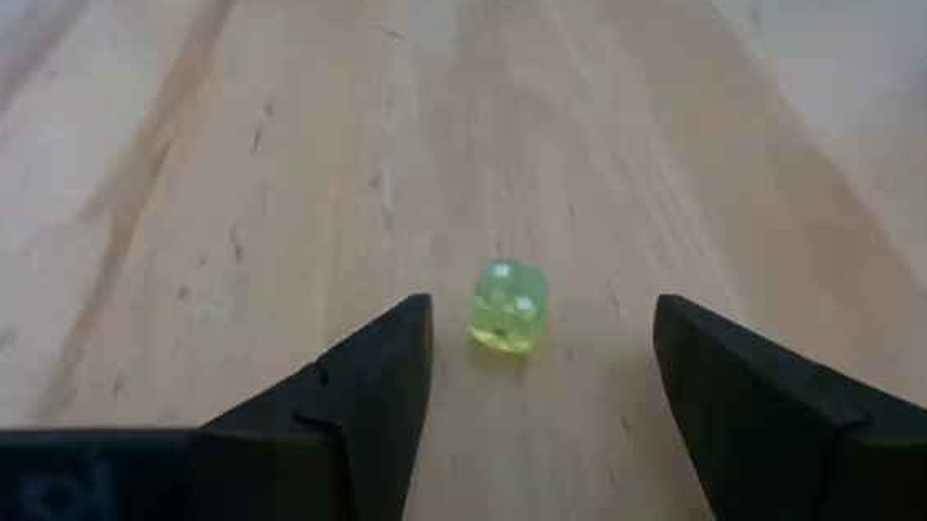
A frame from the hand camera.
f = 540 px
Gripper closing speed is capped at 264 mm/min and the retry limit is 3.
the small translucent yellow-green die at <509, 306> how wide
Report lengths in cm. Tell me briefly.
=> To fit around the small translucent yellow-green die at <509, 306>, the fingers should spread 1.4 cm.
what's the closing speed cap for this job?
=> 264 mm/min
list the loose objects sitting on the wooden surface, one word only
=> die
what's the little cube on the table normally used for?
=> It's normally rolled to get a random number in games.
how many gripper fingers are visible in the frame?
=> Two gripper fingers are visible.
